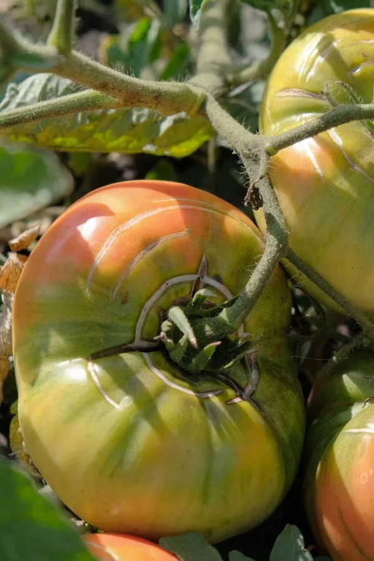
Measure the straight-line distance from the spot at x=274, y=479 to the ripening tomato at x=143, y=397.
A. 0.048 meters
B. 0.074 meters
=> A
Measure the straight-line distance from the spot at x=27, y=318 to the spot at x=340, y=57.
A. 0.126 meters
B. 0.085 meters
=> A
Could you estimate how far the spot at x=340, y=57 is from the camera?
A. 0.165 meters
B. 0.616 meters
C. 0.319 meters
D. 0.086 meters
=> C
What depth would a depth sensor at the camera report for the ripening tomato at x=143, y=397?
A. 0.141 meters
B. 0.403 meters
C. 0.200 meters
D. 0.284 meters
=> D
